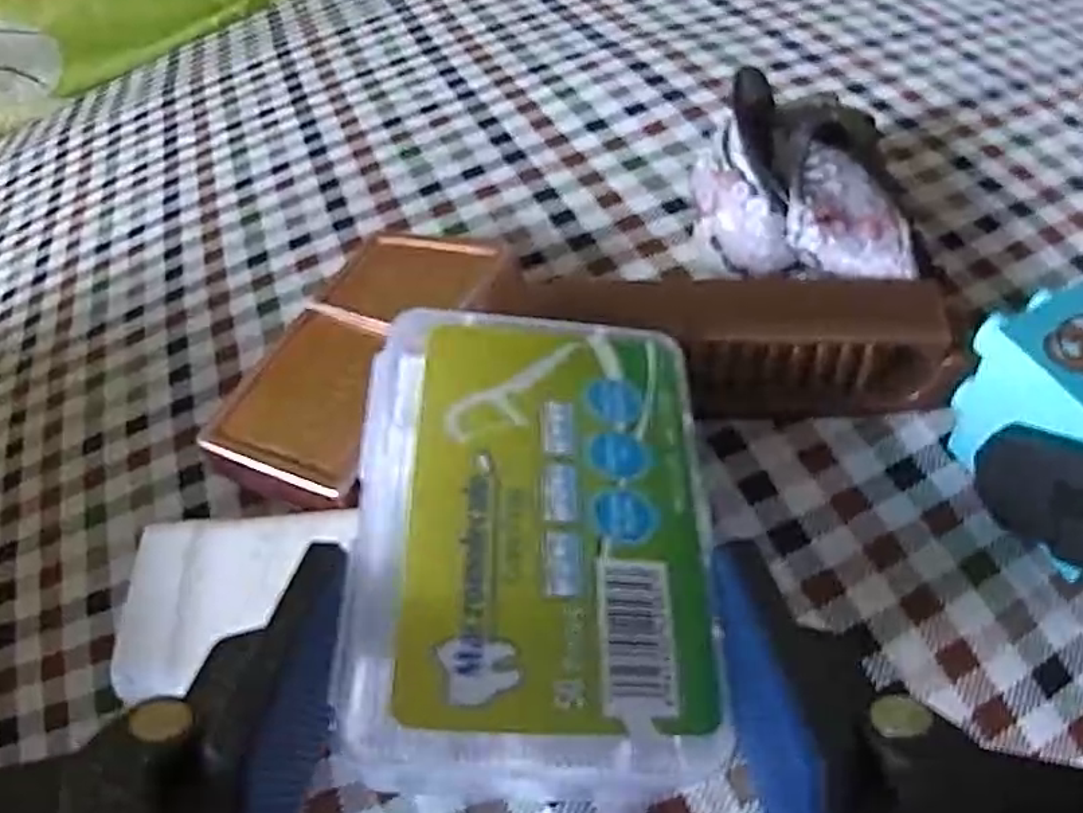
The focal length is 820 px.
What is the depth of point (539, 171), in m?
0.238
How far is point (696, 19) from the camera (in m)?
0.292
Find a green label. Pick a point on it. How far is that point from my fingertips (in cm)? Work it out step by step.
Where the fingertips would meet: pixel (528, 567), depth ≈ 13.1 cm
Green label: pixel (556, 601), depth ≈ 10.6 cm
Ahead = object depth − fingertip depth = 10.6 − 13.1 = -2.5 cm
Right of the fingertips ≈ 0.4 cm
Down from the fingertips ≈ -0.2 cm
Distance = √(ahead² + right² + down²) = √((-2.5)² + 0.4² + (-0.2)²) = 2.5 cm
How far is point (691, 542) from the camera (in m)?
0.115
